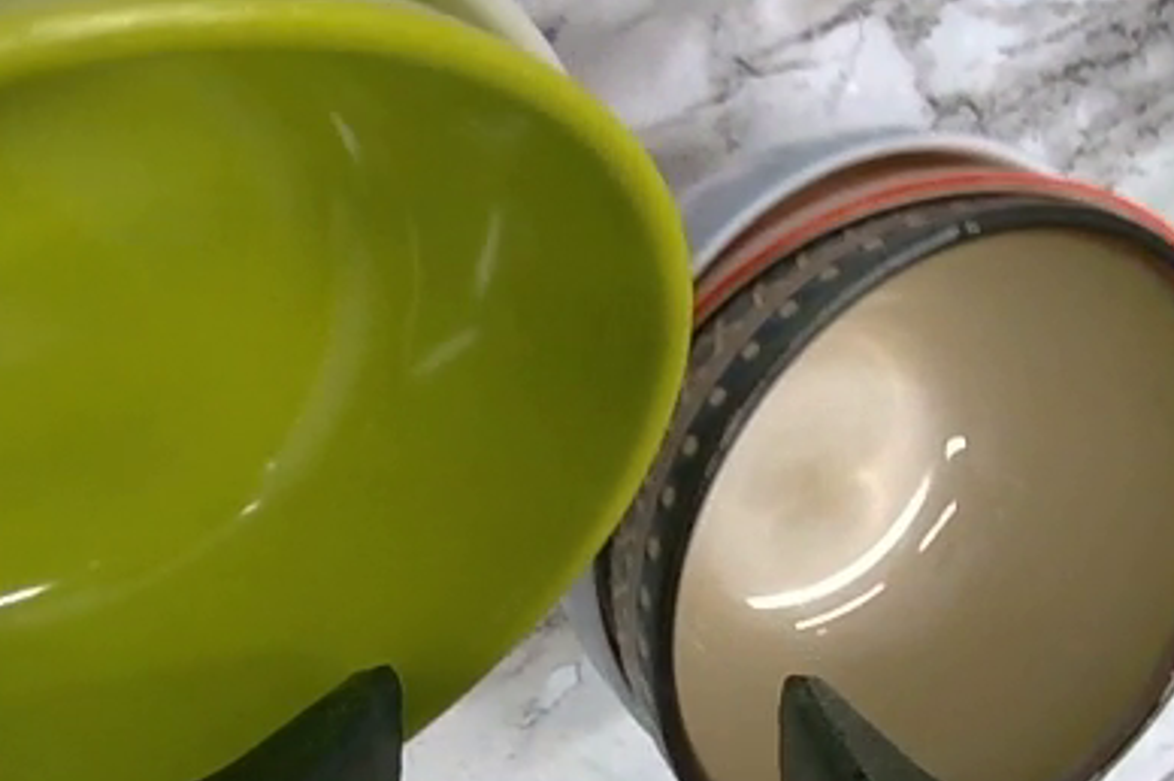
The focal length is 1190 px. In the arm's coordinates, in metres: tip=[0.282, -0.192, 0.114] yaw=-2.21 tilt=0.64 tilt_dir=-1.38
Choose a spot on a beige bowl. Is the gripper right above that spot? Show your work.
Beige bowl: pixel (951, 482)
Going straight down, the gripper lands at: (376, 460)
Offset right in the picture ≈ 0.099 m
Offset up in the picture ≈ -0.004 m
Picture right, in the arm's axes = (cos(yaw), sin(yaw)) = (cos(-2.21), sin(-2.21)) = (-0.597, -0.803)
Picture up, in the arm's axes = (-sin(yaw), cos(yaw)) = (0.803, -0.597)
Move = offset right × picture right + offset up × picture up = 0.099 × (-0.597, -0.803) + (-0.004) × (0.803, -0.597) = (-0.062, -0.077) m
New position = tip + move = (0.282, -0.192) + (-0.062, -0.077) = (0.220, -0.269) m
Distance to move = √((-0.062)² + (-0.077)²) = 0.099 m
Lined up (within 0.02 m)? 0.099 ≥ 0.02, so no
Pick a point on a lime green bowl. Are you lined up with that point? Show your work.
Lime green bowl: pixel (180, 331)
Going straight down, the gripper lands at: (376, 460)
Offset right in the picture ≈ -0.039 m
Offset up in the picture ≈ 0.044 m
Picture right, in the arm's axes = (cos(yaw), sin(yaw)) = (cos(-2.21), sin(-2.21)) = (-0.597, -0.803)
Picture up, in the arm's axes = (-sin(yaw), cos(yaw)) = (0.803, -0.597)
Move = offset right × picture right + offset up × picture up = -0.039 × (-0.597, -0.803) + 0.044 × (0.803, -0.597) = (0.059, 0.005) m
New position = tip + move = (0.282, -0.192) + (0.059, 0.005) = (0.341, -0.187) m
Distance to move = √(0.059² + 0.005²) = 0.059 m
Lined up (within 0.02 m)? 0.059 ≥ 0.02, so no
